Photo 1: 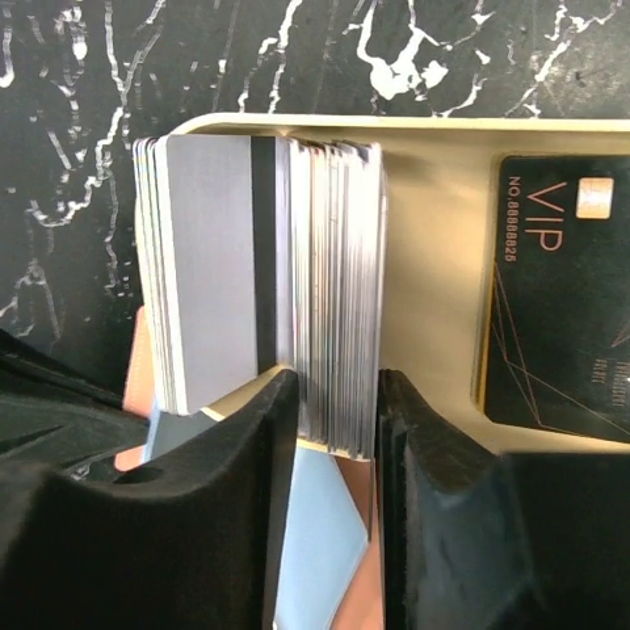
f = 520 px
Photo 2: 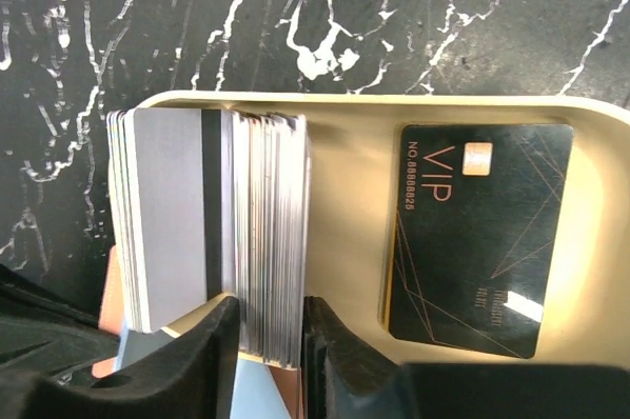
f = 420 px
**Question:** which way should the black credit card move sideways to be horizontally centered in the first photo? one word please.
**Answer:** Left.

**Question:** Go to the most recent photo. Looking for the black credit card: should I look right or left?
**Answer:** Right.

